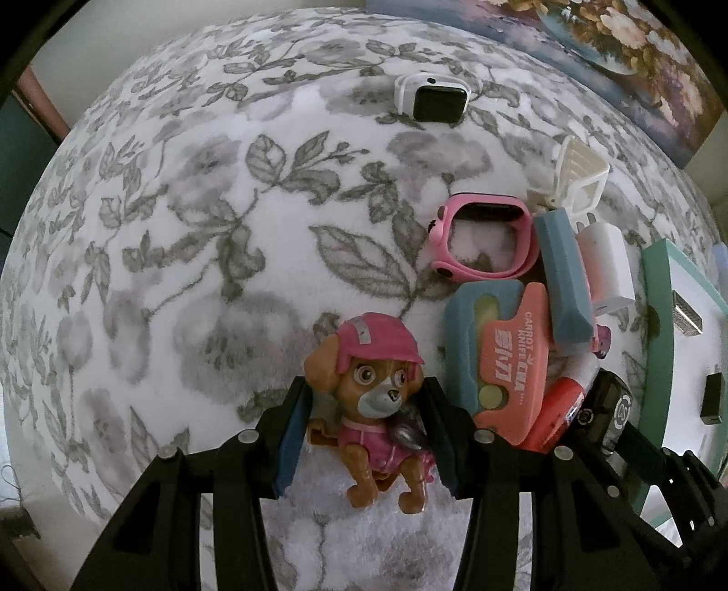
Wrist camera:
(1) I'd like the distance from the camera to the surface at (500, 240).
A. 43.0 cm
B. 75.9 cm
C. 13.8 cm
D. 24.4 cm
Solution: C
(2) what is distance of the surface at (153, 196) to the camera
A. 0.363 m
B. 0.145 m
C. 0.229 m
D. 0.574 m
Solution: B
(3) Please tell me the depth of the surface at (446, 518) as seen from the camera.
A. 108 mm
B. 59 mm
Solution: A
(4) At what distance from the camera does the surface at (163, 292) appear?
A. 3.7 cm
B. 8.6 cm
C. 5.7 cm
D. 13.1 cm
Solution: D
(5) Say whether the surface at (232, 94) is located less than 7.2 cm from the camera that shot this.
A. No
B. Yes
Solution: A
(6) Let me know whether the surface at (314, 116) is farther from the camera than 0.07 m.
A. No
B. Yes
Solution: B
